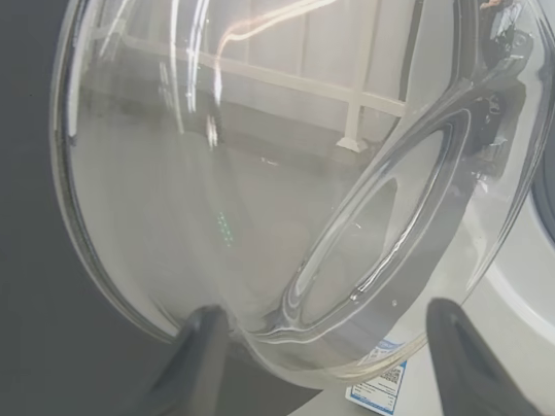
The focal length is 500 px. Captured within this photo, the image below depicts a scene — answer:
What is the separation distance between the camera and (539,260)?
509 millimetres

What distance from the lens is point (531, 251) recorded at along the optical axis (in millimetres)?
511

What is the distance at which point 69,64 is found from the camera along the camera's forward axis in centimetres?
19.4

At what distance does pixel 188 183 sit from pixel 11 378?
114 millimetres

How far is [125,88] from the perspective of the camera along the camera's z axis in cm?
19.7

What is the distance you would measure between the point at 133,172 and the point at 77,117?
2.7cm

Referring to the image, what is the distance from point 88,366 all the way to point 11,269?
0.207 ft

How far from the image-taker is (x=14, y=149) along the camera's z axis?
195 millimetres

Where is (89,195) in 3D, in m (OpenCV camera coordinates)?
(-0.074, -0.004, 0.213)

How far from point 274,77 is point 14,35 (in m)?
0.09

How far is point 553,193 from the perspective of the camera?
1.560 feet

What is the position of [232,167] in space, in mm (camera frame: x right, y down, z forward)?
(-17, -16, 216)

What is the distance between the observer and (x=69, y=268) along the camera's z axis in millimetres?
221

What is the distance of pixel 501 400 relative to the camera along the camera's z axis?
0.07m

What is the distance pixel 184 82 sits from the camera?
20.1cm

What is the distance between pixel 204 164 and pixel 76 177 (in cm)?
4.9

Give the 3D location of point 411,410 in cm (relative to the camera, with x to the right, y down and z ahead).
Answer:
(18.4, 27.7, 64.2)
